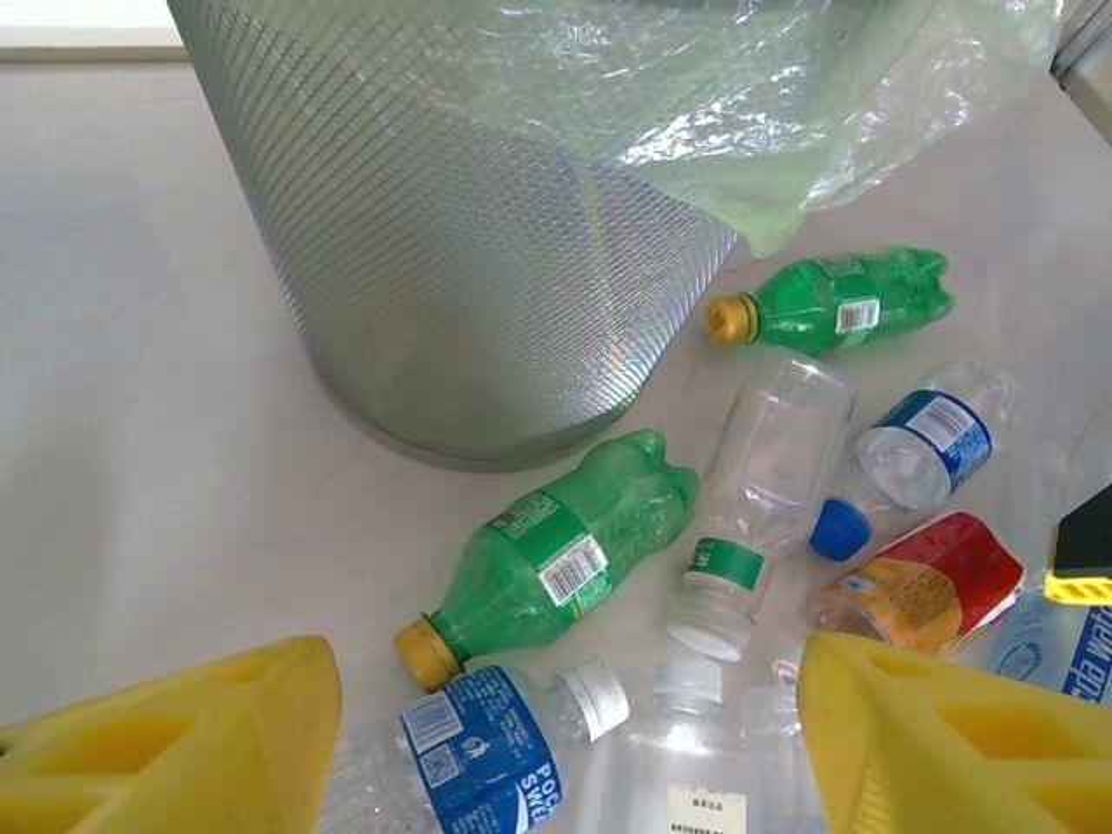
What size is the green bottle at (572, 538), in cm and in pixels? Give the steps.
Real span ≈ 15.2 cm
Edges: (412, 672), (664, 462)
Span in the image = √((664 - 412)² + (672 - 462)²) = 328 px
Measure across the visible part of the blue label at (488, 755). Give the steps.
Real span ≈ 4.6 cm
Edges: (422, 781), (541, 735)
Span in the image = √((541 - 422)² + (781 - 735)²) = 128 px
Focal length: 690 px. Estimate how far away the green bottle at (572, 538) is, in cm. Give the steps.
Distance from the camera = focal length × real span / span in the image = 690 × 15.2 / 328 = 32.0 cm
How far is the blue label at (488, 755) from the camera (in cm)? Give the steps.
Distance from the camera = focal length × real span / span in the image = 690 × 4.6 / 128 = 24.8 cm
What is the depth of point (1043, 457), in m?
0.447
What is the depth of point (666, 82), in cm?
14.6
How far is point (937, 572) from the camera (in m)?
0.329
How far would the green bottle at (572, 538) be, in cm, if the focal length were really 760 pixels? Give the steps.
Distance from the camera = focal length × real span / span in the image = 760 × 15.2 / 328 = 35.2 cm
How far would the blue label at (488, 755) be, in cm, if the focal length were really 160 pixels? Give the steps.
Distance from the camera = focal length × real span / span in the image = 160 × 4.6 / 128 = 5.8 cm
